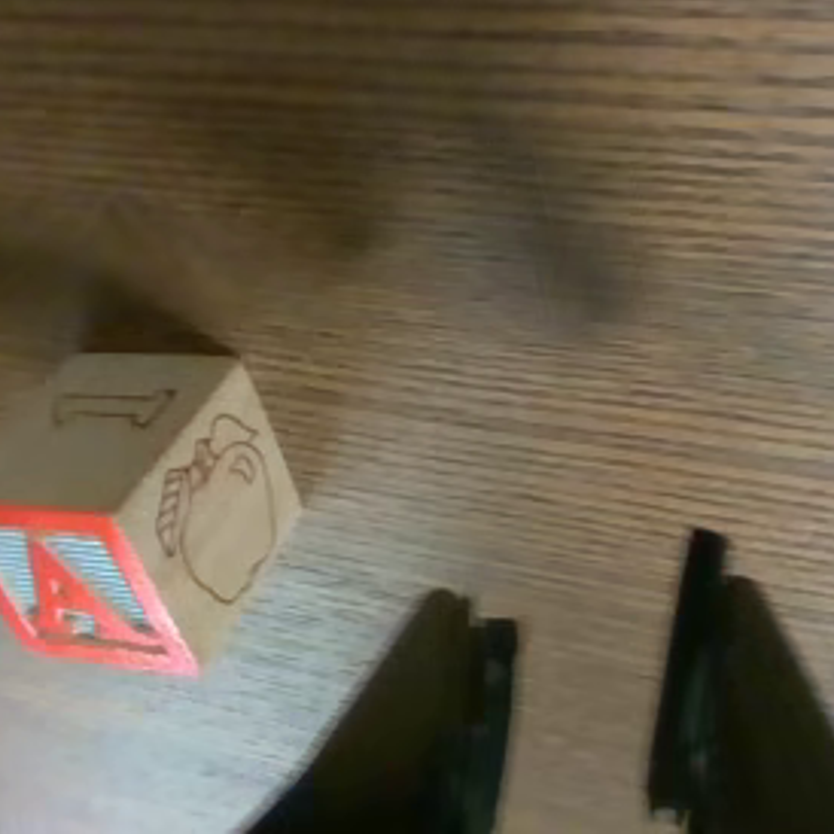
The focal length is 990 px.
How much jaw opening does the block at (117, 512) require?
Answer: Approximately 4.5 cm.
